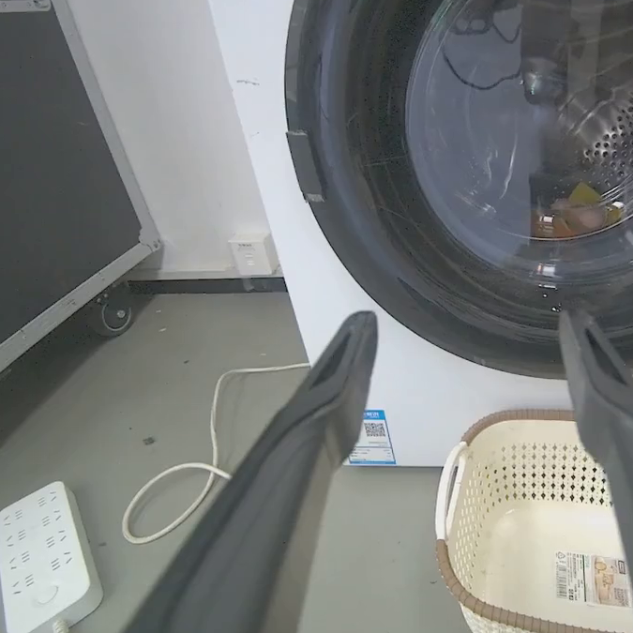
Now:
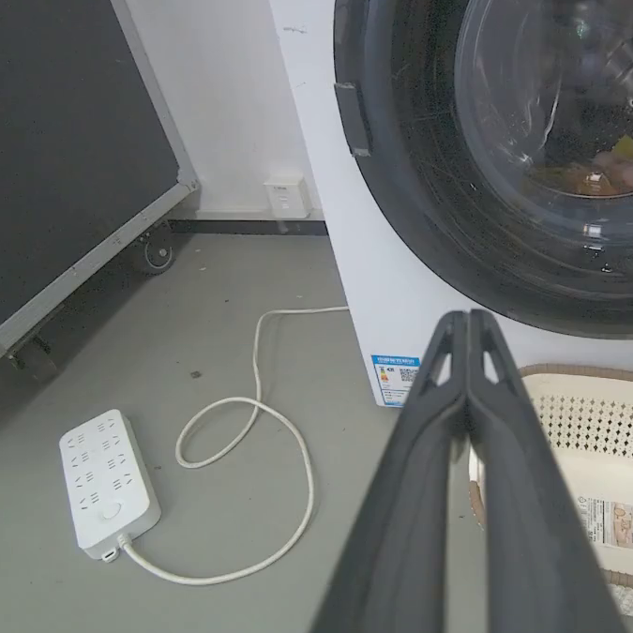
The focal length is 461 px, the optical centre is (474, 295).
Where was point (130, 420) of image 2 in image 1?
[75, 493]
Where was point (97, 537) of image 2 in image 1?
[30, 625]
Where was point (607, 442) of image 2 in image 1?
[583, 490]
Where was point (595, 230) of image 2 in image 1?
[548, 269]
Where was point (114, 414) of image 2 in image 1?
[57, 486]
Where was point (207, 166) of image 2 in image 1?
[171, 226]
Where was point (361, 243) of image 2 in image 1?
[319, 291]
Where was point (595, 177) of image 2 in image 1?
[547, 219]
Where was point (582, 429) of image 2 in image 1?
[557, 477]
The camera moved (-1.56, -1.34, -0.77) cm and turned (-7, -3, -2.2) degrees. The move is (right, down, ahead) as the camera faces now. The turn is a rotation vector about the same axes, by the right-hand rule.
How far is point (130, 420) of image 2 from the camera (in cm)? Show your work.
Match in image 1: (75, 493)
Lens distortion: too large to triangulate
Estimated depth ≈ 75.7 cm
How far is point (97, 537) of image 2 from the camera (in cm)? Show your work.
Match in image 1: (30, 625)
Lens distortion: too large to triangulate
Estimated depth ≈ 57.0 cm
